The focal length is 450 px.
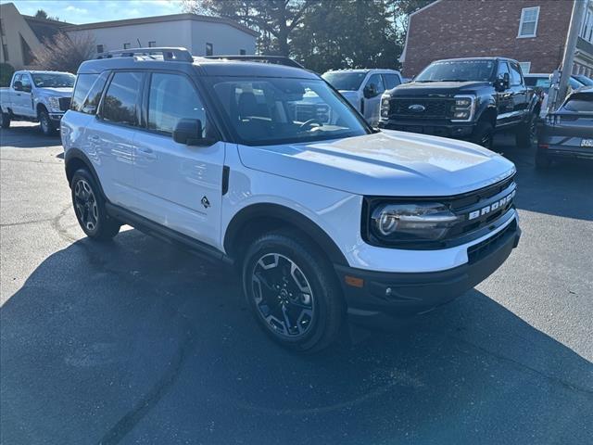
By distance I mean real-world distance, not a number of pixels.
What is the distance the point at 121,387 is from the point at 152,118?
2267mm

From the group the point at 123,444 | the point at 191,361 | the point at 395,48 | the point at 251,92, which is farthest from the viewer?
the point at 395,48

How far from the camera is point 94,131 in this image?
15.3 feet

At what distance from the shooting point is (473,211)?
2.76m

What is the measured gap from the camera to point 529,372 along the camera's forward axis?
2.94 metres

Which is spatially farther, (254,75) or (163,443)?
(254,75)

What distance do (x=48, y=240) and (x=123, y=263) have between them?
127 centimetres

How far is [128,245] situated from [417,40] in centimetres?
2890

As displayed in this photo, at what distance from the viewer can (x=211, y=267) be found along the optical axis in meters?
4.57

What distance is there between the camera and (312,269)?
2.79 metres

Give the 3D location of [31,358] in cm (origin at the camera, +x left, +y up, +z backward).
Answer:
(178, -92, -306)

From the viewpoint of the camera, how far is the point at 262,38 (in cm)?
3966

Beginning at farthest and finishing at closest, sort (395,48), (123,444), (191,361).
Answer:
1. (395,48)
2. (191,361)
3. (123,444)

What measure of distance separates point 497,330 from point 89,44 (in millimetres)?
32414

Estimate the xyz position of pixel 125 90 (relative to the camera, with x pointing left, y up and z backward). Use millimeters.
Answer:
(1639, 1266, -4355)

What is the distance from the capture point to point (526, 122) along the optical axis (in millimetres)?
11273

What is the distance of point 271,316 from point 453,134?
19.3ft

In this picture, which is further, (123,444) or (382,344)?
(382,344)

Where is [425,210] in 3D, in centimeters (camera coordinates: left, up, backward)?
(-73, 7, -256)

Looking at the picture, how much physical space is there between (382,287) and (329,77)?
10792 millimetres

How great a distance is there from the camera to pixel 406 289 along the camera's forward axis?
2.52 meters

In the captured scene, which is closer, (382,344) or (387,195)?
(387,195)

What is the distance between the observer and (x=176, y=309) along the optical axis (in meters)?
3.74
